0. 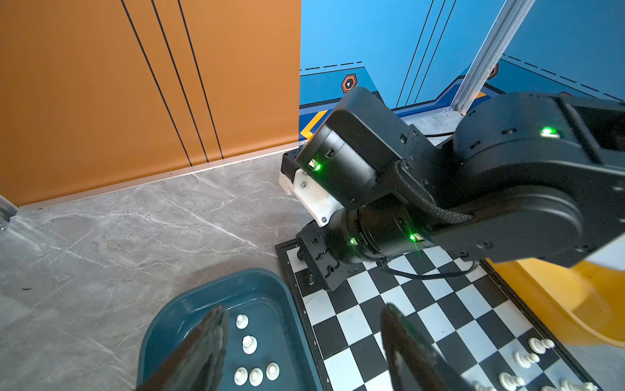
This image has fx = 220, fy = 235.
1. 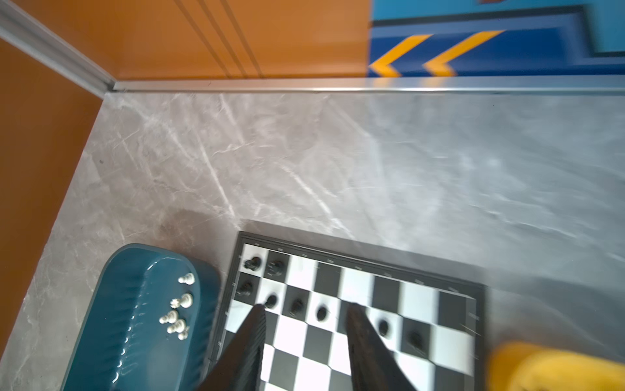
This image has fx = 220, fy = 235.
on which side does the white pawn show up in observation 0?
right

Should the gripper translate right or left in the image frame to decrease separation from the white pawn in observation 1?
left

